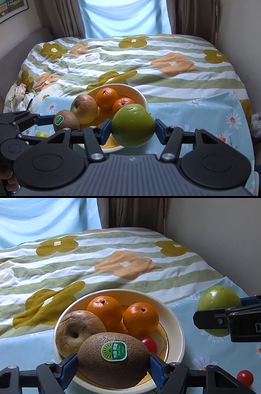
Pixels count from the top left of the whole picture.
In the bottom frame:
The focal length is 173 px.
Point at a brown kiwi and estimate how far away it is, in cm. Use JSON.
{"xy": [113, 360], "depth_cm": 12.5}
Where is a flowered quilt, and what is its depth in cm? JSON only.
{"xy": [92, 258], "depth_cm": 85.0}
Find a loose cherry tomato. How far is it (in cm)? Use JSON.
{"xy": [245, 377], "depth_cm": 20.2}
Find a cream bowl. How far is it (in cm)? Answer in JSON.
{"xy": [178, 339], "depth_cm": 25.1}
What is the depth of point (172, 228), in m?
1.22
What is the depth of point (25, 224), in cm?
116.2
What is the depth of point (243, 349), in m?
0.26
